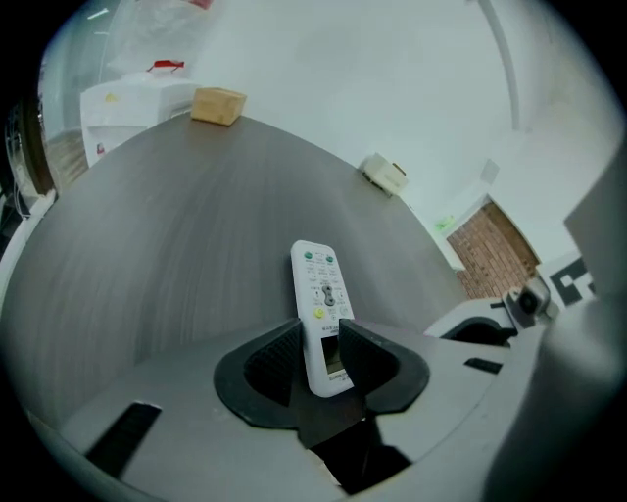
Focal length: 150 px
Q: How far away does the white plastic remote control @ <315, 280> sit from the point where this was shot, in centimeters? Reply in plain English.
A: The white plastic remote control @ <315, 280> has a depth from the camera of 11.8 cm.
Q: Judge whether pixel <292, 254> lies more than 24 cm away from the camera. True or false?
A: false
Q: closer one? pixel <239, 273> / pixel <217, 213>
Reply in plain English.
A: Of the two, pixel <239, 273> and pixel <217, 213>, the one nearest the camera is pixel <239, 273>.
Q: Checking: how far is pixel <352, 283> from my camera right now, in centimeters? Reply in plain English.
A: The distance from the camera to pixel <352, 283> is 17.3 cm.
Q: Depth reading at pixel <328, 286>, in centimeters? Reply in plain English.
A: The picture puts pixel <328, 286> at a depth of 12.0 cm.
Q: Depth to pixel <360, 326>, please. In centimeters, please. Reply in plain English.
A: The picture puts pixel <360, 326> at a depth of 8.4 cm.
Q: From this vantage point, how far off is pixel <220, 321>, in centimeters? Reply in plain English.
A: Pixel <220, 321> sits 8.6 cm from the camera.
